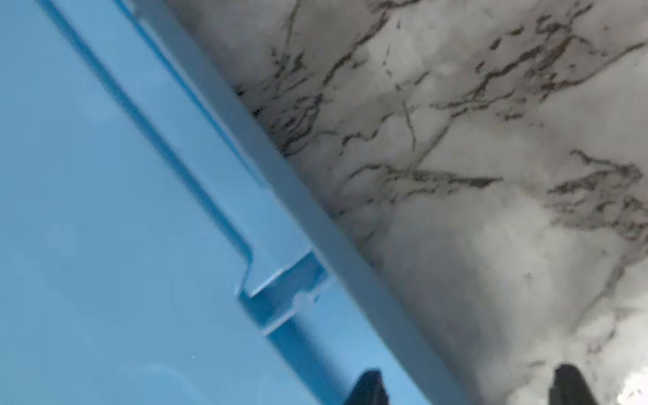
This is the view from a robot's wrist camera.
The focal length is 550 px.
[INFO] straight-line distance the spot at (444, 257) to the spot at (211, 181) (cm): 5
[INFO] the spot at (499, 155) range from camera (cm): 10
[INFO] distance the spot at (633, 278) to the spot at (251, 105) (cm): 8
